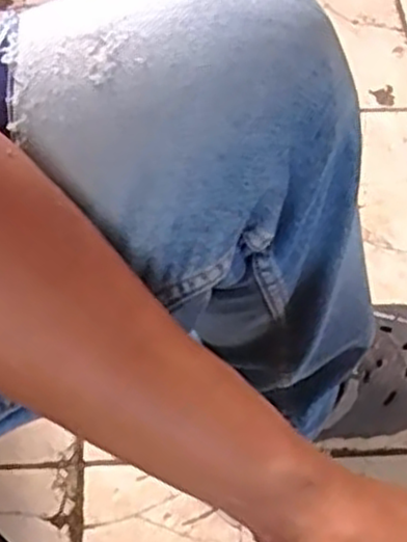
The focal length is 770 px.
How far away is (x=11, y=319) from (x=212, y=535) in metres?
0.432

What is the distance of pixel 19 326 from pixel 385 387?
45.1cm

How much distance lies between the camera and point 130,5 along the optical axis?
0.327 m

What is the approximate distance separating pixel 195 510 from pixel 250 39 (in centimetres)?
48.8

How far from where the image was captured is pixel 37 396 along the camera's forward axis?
334 millimetres

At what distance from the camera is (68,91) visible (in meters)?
0.332

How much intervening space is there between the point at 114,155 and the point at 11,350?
0.094 meters

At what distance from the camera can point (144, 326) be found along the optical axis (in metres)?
0.335

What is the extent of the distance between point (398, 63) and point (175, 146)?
0.730m

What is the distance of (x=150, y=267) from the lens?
369mm

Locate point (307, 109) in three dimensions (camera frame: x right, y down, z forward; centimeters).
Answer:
(4.7, -7.4, 34.6)

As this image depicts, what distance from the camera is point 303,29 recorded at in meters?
0.334

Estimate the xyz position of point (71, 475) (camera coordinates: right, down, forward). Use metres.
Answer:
(-0.118, 0.179, 0.707)

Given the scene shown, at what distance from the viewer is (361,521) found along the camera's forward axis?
1.124ft

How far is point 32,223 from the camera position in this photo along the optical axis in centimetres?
31.3

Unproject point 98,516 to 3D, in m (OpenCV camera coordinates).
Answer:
(-0.091, 0.210, 0.691)

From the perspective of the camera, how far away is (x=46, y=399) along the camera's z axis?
33.5 cm
